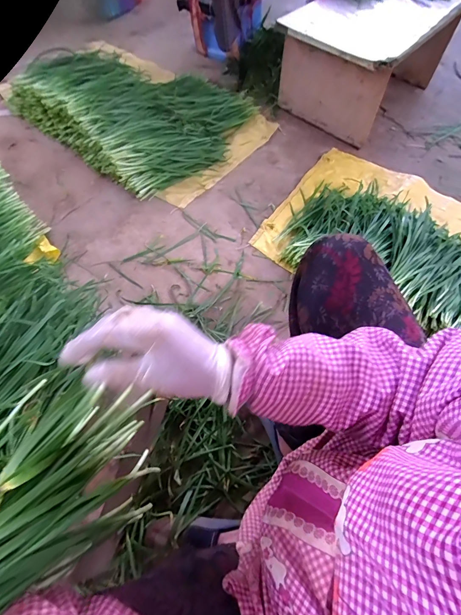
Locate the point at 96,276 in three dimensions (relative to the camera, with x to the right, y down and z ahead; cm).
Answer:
(-36.3, -8.4, 85.9)

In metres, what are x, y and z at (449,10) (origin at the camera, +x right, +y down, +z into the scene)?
(0.699, -0.948, 1.024)

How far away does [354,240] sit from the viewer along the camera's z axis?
0.444 meters

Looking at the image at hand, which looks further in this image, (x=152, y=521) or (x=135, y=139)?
(x=135, y=139)

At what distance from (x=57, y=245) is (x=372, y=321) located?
0.847 m

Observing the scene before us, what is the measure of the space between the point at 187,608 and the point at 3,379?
36.5 cm

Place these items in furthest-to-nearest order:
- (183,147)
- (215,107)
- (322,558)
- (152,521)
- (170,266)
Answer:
(215,107), (183,147), (170,266), (152,521), (322,558)

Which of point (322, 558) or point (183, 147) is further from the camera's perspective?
point (183, 147)

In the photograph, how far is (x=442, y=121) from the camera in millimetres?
1332

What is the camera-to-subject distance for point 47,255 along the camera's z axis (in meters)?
0.860

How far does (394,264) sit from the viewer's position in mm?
802

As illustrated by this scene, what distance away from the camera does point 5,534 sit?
22.8 cm

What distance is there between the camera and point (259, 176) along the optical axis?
1055 mm

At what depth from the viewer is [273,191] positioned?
103.0 cm

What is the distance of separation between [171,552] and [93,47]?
1.681 m

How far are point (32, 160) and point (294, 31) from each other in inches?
35.97

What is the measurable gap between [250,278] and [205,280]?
0.125m

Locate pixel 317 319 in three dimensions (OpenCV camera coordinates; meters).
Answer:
(0.122, 0.017, 0.445)

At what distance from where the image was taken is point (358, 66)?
0.914 m

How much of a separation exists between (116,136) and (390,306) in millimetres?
911

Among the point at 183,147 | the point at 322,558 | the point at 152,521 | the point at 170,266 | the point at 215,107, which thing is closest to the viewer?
the point at 322,558

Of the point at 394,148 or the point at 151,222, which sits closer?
the point at 151,222

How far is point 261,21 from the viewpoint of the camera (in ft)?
4.333
